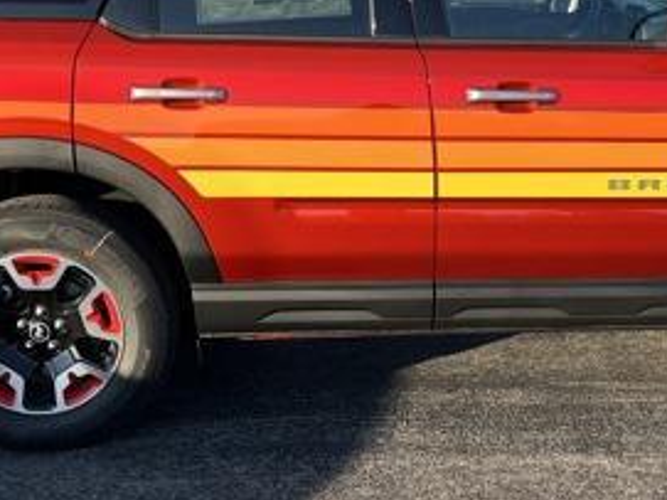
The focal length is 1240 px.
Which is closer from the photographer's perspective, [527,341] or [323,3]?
[323,3]

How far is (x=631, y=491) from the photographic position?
12.2ft

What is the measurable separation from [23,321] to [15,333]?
0.18ft

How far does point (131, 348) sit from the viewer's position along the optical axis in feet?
13.5

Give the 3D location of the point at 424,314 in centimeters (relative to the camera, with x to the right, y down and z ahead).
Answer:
(30, 21, 412)

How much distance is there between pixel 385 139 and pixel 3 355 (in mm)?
1445

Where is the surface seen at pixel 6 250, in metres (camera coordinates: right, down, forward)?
(-1.03, 0.00, 4.04)

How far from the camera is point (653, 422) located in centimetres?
426

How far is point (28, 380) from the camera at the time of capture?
4.20 metres

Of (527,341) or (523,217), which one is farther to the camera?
(527,341)

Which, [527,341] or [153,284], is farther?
[527,341]

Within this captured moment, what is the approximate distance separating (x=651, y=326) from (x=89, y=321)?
1879 mm

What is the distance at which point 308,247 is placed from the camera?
4025mm

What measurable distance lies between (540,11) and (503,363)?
1532 millimetres

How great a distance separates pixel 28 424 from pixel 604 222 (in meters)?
1.99

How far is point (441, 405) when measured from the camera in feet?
14.7

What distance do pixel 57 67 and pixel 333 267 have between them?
106cm

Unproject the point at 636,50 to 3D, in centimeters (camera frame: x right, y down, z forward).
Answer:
(98, -65, 395)

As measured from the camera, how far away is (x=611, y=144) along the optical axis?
12.8 feet

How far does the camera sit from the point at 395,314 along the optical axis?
13.5ft

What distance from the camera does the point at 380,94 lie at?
3.87 metres
